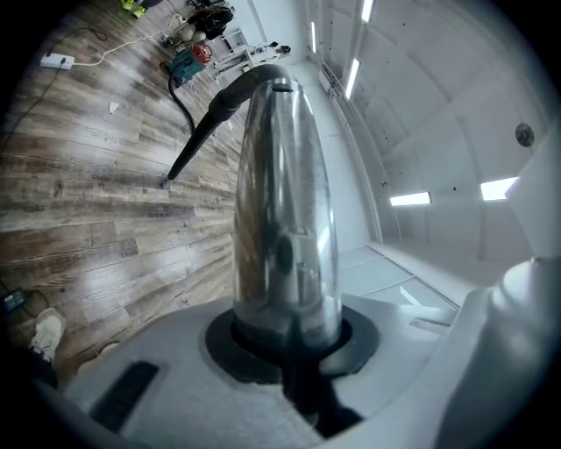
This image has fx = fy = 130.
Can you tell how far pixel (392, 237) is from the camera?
3.47 m.

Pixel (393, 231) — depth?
3.48 m.

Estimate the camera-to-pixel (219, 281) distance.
1.03 m.

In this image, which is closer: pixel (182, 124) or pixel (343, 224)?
Pixel (182, 124).

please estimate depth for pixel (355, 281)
2.22 m.

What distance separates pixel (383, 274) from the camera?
2.07 m.

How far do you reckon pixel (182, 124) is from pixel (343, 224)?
4.28 m.

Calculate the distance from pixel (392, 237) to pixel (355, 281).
2.45 m.

